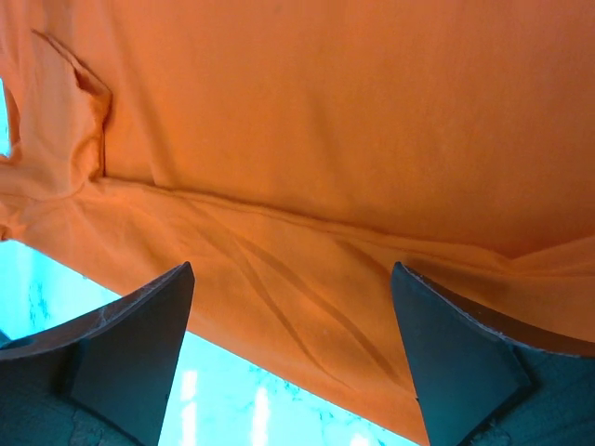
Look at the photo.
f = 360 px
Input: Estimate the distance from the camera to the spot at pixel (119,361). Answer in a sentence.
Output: The spot at pixel (119,361) appears at a camera distance of 8.8 cm.
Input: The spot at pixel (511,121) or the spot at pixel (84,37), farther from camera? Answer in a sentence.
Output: Of the spot at pixel (511,121) and the spot at pixel (84,37), the one farther from the camera is the spot at pixel (84,37).
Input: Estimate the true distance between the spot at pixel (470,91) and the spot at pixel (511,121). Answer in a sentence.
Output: distance from the spot at pixel (470,91) to the spot at pixel (511,121) is roughly 2.0 cm
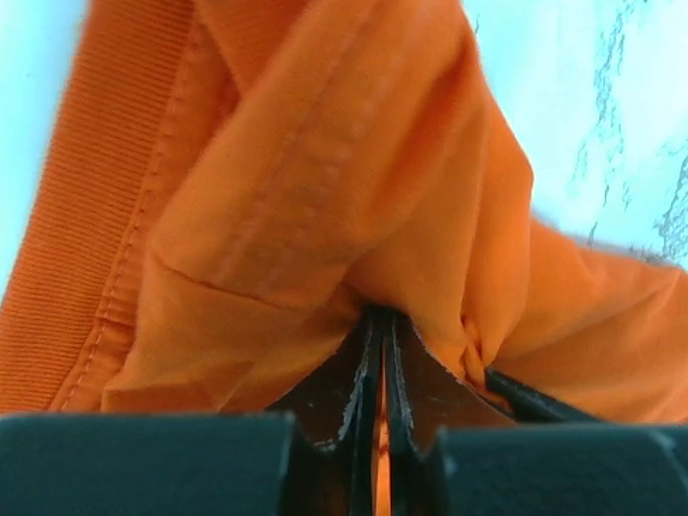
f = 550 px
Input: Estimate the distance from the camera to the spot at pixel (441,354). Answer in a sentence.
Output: The spot at pixel (441,354) appears at a camera distance of 15.0 cm.
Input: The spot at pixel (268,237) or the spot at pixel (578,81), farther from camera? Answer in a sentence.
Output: Of the spot at pixel (268,237) and the spot at pixel (578,81), the one farther from the camera is the spot at pixel (578,81).
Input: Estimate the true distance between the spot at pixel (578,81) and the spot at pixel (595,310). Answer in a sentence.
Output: distance from the spot at pixel (578,81) to the spot at pixel (595,310) is roughly 8.1 cm
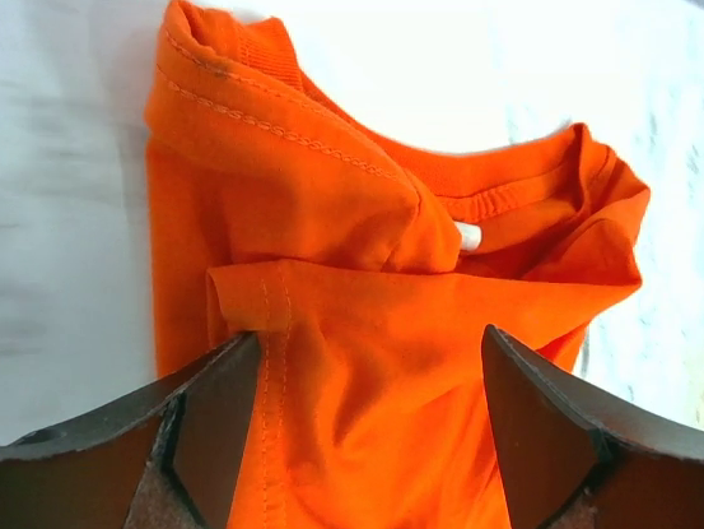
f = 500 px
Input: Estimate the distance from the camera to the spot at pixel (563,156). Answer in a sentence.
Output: The spot at pixel (563,156) appears at a camera distance of 24.0 cm.
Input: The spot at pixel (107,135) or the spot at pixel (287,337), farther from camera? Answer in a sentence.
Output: Of the spot at pixel (107,135) and the spot at pixel (287,337), the one farther from the camera is the spot at pixel (287,337).
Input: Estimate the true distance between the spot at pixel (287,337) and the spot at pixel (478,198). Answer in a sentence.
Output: distance from the spot at pixel (287,337) to the spot at pixel (478,198) is roughly 10.6 cm
